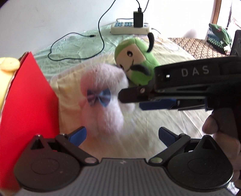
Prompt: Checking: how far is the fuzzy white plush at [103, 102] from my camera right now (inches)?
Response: 6.2 inches.

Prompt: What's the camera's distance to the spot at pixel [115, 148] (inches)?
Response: 6.3 inches.

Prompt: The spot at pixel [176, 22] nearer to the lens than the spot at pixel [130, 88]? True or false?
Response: False.

